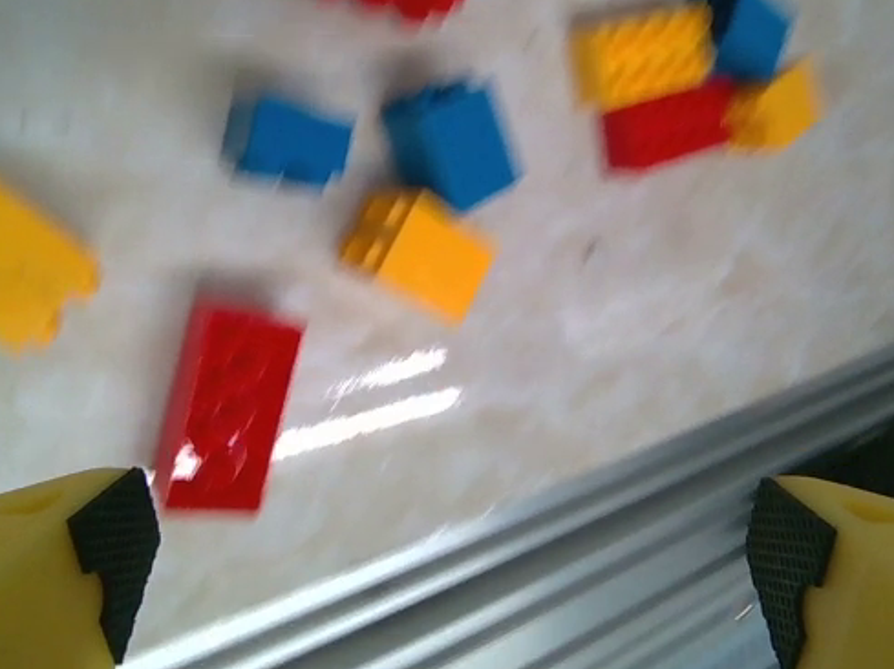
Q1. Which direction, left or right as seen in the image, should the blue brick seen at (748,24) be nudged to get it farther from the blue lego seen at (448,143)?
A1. Right.

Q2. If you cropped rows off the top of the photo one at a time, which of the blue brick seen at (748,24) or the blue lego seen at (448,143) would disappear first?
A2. The blue brick.

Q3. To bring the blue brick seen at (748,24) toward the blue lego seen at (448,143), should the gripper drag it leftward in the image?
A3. Yes.

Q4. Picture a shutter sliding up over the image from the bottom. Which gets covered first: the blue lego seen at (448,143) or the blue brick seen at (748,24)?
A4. The blue lego.

